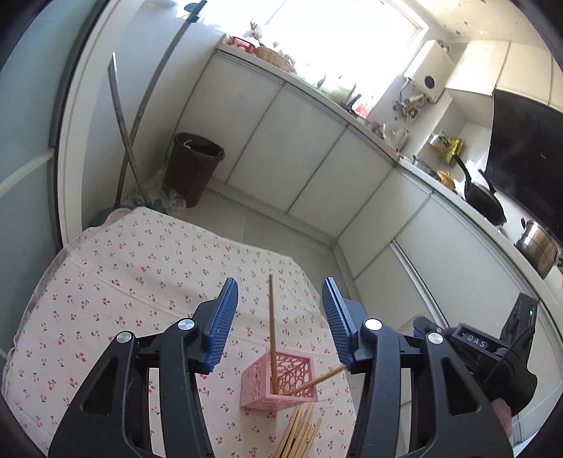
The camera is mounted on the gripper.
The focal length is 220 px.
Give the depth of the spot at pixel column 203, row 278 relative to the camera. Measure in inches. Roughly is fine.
16 in
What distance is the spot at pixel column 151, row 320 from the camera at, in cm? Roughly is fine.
28 cm
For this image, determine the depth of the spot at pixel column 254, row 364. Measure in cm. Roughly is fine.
29 cm
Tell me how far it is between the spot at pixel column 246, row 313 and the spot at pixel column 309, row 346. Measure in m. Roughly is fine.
0.16 m
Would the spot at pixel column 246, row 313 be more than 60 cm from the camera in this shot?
no
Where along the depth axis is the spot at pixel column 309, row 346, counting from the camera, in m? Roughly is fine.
0.42 m
